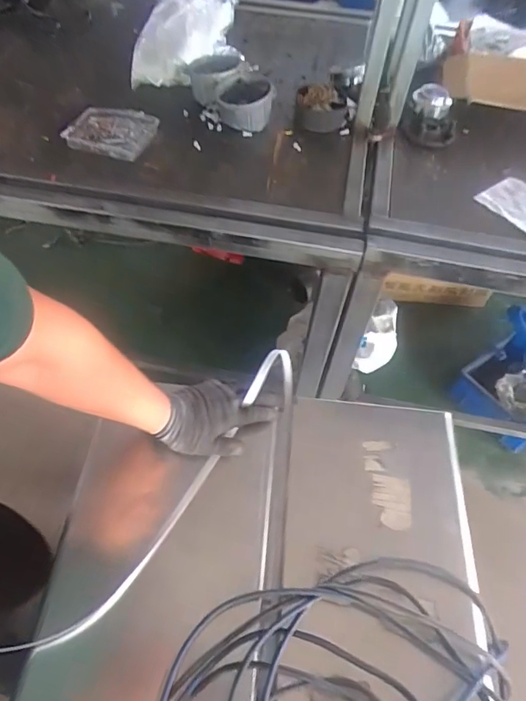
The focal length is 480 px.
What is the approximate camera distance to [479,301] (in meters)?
1.803

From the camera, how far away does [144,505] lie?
0.649 m

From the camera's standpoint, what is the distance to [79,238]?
6.354 feet

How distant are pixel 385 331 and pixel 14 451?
1.034 m

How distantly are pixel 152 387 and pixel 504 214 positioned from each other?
78.7cm

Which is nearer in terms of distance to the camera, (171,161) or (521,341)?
(171,161)

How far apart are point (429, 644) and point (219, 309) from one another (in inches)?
54.60

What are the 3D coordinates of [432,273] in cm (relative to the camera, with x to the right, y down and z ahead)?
(32.4, -14.7, 91.2)

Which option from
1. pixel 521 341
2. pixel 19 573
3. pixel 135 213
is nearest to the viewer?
pixel 19 573

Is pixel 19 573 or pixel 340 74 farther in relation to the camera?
pixel 340 74

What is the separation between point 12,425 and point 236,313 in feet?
2.796

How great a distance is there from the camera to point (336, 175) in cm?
104.9

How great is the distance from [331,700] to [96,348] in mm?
477

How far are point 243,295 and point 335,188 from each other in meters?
0.881

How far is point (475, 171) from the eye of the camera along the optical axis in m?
1.070

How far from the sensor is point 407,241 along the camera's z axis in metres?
0.915

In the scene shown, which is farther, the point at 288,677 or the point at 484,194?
the point at 484,194

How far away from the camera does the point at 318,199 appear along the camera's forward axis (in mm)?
988

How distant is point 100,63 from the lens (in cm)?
132.0

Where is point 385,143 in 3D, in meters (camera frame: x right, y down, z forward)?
(0.287, -0.485, 1.122)

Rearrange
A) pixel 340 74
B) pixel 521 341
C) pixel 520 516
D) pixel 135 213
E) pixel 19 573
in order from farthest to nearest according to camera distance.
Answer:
pixel 521 341
pixel 520 516
pixel 340 74
pixel 135 213
pixel 19 573

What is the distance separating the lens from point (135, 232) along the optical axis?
38.05 inches

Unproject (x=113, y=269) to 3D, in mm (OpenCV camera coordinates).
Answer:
(-583, -316, 1872)
